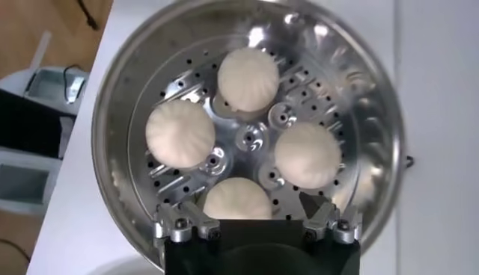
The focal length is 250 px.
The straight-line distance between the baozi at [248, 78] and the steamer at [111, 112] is 147 mm.
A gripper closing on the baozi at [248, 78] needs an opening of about 73 mm.
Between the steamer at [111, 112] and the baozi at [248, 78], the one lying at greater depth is the baozi.
